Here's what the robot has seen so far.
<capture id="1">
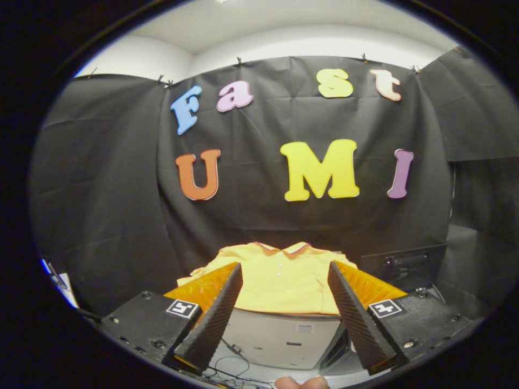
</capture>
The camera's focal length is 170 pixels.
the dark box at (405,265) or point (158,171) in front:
dark box at (405,265)
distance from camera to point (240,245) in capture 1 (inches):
20
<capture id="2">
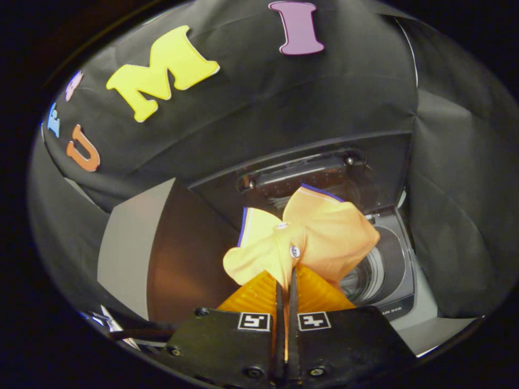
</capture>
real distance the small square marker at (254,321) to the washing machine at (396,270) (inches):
13
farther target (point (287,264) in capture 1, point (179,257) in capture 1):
point (179,257) in capture 1
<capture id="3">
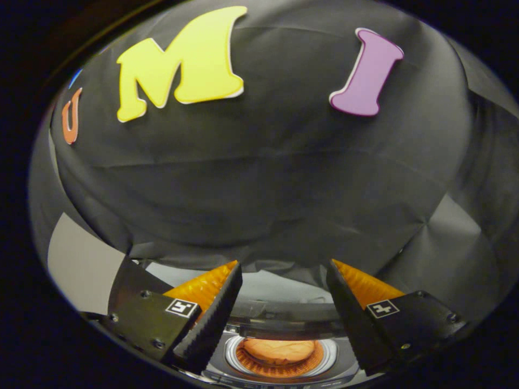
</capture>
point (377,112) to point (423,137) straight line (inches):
6
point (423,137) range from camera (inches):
10
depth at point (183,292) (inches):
3
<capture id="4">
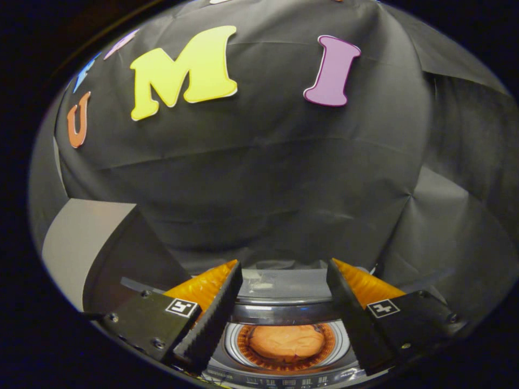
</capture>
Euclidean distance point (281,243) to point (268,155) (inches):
22
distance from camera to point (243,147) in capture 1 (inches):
33
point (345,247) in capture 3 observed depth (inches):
26
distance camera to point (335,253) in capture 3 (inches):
28
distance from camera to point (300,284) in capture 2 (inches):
4
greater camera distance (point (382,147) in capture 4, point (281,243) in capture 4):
point (281,243) in capture 4
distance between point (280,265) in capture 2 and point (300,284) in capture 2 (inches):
1
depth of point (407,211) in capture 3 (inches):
16
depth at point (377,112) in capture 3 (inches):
12
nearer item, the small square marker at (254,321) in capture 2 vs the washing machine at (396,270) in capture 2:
small square marker
